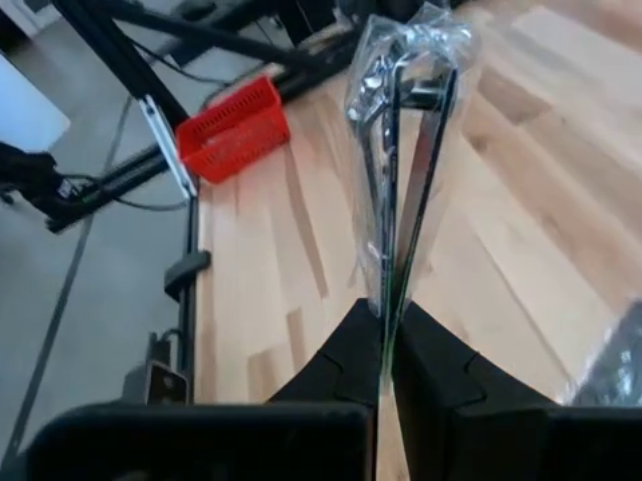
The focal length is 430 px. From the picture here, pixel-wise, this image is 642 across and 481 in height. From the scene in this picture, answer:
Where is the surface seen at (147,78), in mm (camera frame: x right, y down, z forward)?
(-236, -222, 605)

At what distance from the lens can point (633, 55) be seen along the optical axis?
1.294ft

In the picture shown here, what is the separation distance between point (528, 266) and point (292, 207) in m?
0.262

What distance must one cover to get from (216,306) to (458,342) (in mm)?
391

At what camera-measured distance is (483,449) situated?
4.8cm

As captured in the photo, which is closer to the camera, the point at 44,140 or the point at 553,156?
the point at 553,156

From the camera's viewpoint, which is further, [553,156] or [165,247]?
[165,247]

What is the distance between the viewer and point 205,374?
391mm

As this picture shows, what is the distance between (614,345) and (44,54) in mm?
6509

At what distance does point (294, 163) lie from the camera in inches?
21.36

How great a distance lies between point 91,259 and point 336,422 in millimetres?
2747

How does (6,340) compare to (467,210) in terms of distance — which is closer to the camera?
(467,210)

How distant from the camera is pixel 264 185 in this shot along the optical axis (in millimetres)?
544

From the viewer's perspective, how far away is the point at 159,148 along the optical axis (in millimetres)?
713

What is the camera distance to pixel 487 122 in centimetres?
43.1

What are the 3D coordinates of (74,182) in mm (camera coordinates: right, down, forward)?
(-403, -95, 729)

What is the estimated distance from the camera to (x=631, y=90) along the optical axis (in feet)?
1.211

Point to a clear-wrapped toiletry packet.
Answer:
[400,147]
